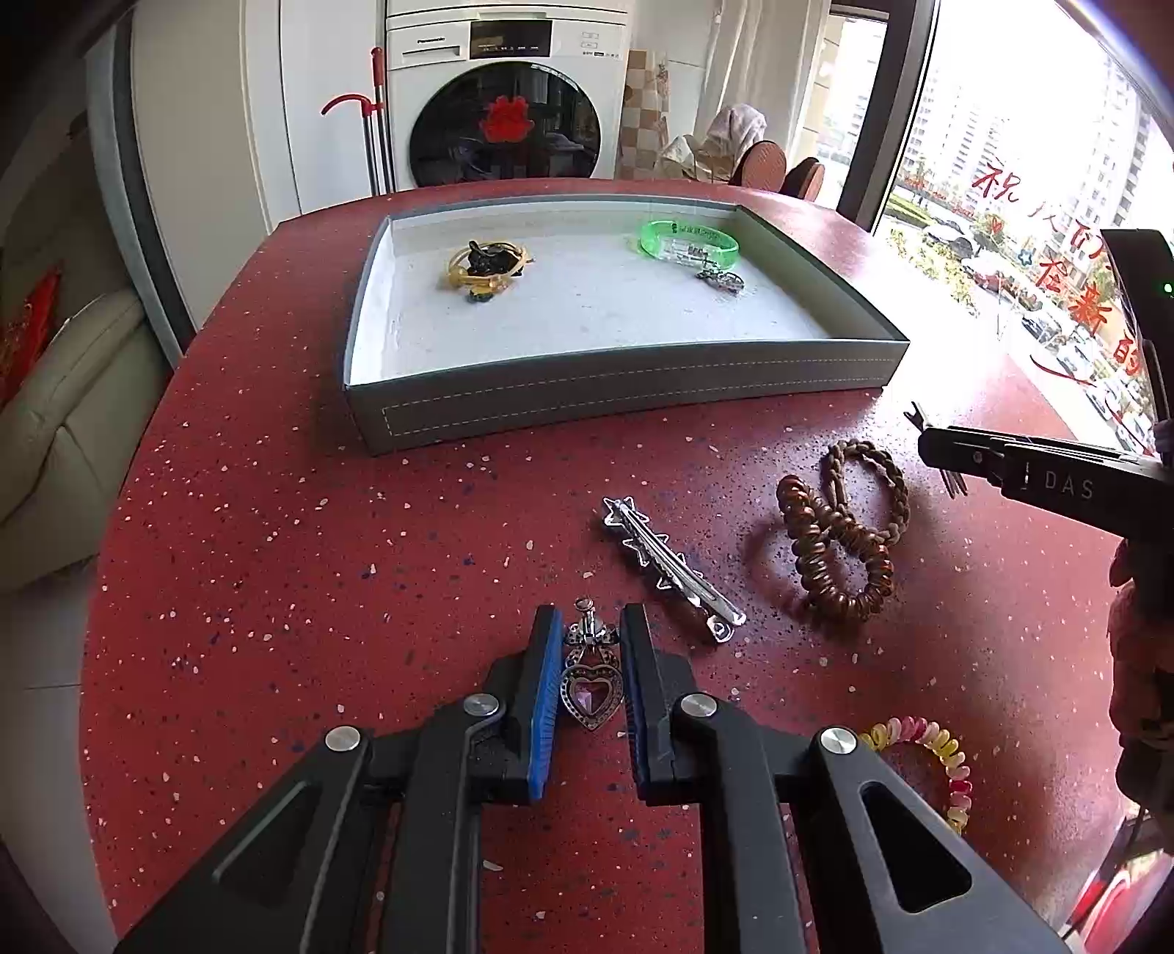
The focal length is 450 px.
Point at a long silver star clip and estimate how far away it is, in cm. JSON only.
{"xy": [672, 569], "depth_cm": 14.4}
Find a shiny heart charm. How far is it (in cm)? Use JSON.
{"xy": [589, 679], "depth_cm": 11.9}
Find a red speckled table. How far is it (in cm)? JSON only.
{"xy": [294, 551], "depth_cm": 14.4}
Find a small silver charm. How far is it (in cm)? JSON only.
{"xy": [720, 279], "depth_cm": 26.7}
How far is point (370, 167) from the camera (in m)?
0.670
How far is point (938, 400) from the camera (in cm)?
23.9
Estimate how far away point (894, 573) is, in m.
0.157
